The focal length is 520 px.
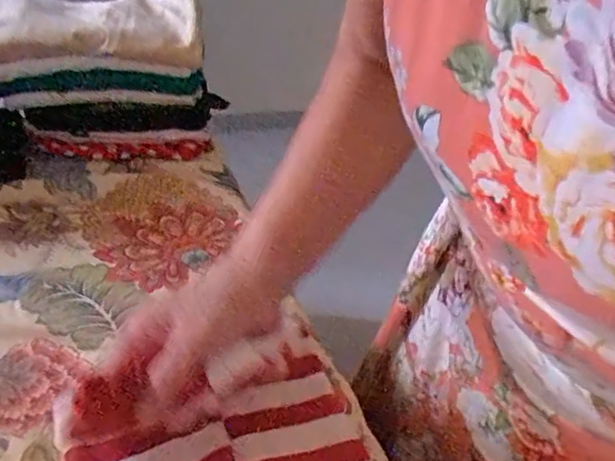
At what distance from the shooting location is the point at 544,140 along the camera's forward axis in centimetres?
20.8

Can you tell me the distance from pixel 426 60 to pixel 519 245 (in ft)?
0.326

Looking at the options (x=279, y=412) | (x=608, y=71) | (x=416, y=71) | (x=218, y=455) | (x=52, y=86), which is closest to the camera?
(x=608, y=71)

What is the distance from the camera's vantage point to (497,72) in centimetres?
21.9

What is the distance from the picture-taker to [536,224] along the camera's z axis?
0.227 meters

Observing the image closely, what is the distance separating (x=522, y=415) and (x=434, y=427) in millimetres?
130

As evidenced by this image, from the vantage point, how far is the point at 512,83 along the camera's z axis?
0.213 metres

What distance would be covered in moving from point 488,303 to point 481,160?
0.201m

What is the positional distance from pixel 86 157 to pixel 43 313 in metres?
0.236

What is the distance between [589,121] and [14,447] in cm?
44.7

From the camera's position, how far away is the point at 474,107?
240 mm

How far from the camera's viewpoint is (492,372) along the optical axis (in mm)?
464

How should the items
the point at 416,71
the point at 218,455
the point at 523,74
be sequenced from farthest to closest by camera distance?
the point at 218,455
the point at 416,71
the point at 523,74

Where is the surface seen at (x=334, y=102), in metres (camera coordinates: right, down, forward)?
(0.020, -0.098, 0.400)

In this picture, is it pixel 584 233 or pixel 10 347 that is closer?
pixel 584 233

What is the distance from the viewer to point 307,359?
0.487 meters

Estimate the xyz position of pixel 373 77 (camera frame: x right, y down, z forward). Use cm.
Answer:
(5.0, -11.7, 40.1)

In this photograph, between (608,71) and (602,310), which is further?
(602,310)

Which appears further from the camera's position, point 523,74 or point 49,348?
point 49,348

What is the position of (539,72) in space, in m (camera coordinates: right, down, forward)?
(0.088, -0.060, 0.201)

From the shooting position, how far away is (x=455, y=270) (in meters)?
0.483

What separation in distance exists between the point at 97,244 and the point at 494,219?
1.509 ft

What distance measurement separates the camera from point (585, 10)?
0.178 metres
